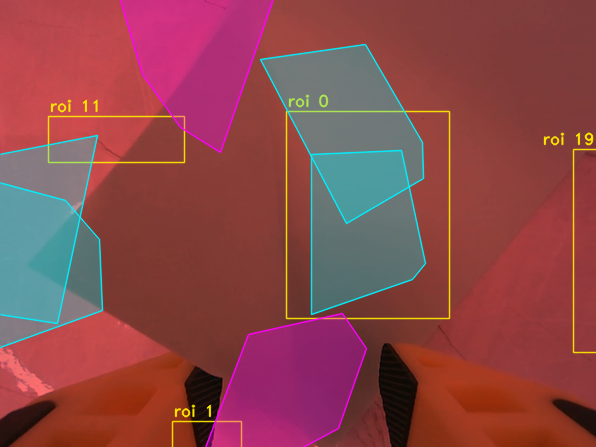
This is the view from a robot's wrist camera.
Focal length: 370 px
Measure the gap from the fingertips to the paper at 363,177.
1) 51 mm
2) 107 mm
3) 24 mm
1
